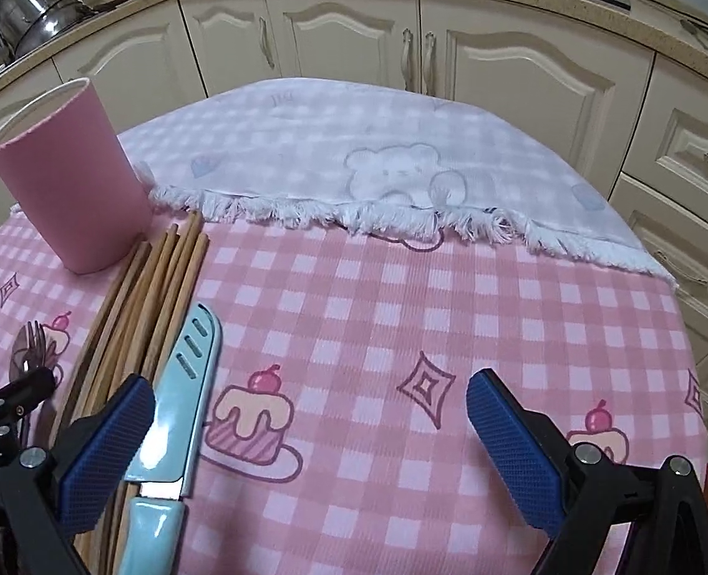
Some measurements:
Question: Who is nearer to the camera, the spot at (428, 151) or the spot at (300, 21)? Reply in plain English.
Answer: The spot at (428, 151) is the nearer one.

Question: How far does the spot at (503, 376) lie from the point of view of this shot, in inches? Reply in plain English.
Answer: The camera is 6.4 inches from the spot at (503, 376).

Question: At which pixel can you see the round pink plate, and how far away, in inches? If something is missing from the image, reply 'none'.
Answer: none

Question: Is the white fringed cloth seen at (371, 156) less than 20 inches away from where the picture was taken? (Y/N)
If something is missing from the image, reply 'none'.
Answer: Y

